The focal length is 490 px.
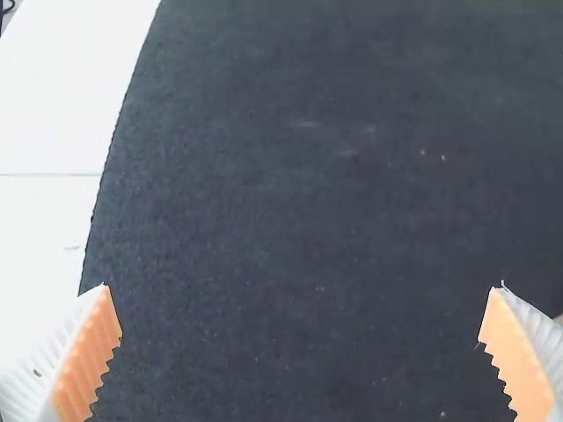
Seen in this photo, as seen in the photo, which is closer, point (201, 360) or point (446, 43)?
point (201, 360)

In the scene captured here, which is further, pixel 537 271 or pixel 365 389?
pixel 537 271

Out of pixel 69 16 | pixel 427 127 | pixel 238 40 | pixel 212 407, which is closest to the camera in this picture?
pixel 212 407

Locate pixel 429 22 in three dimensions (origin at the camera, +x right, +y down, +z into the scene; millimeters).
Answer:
(145, -227, 498)

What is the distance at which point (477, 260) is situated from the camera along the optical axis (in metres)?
0.383

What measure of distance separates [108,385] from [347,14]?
1.453 ft

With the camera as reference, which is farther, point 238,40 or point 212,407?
point 238,40

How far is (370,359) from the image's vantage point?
349 millimetres

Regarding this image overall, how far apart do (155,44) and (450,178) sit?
334 millimetres

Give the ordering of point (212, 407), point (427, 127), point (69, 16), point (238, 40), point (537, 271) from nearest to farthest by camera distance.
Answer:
point (212, 407) → point (537, 271) → point (427, 127) → point (238, 40) → point (69, 16)

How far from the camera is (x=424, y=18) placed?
0.500 metres

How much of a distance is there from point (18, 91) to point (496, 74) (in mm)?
550

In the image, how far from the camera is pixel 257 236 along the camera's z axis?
0.385 m

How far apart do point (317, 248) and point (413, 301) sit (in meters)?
0.087

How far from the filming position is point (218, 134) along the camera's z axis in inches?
16.68

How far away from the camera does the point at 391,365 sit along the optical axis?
1.139ft

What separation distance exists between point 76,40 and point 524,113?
52.1 cm

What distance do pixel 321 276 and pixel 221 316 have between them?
0.083 m

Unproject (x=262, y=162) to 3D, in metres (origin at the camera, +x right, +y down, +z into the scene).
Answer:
(-0.035, -0.049, 0.413)

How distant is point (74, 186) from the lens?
16.18 inches

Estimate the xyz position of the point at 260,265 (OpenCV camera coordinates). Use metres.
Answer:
(-0.033, 0.036, 0.376)

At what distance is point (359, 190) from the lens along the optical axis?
0.406 m

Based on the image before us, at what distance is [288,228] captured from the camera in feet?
1.277
